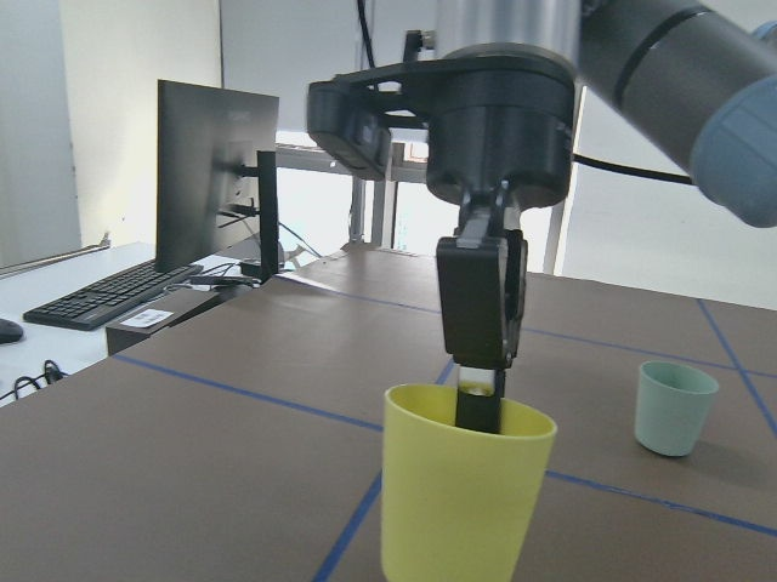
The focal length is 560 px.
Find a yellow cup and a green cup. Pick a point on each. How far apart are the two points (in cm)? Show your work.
Yellow cup: at (459, 485), depth ≈ 25.7 cm
Green cup: at (675, 393), depth ≈ 57.6 cm
Difference across the image ≈ 26.2 cm
Depth difference = 57.6 − 25.7 = 31.9 cm
Straight-line distance = √(difference across the image² + depth difference²) = √(26.2² + 31.9²) = 41.3 cm
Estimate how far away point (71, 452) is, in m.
0.526
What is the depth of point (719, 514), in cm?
51.6
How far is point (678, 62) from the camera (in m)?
0.318
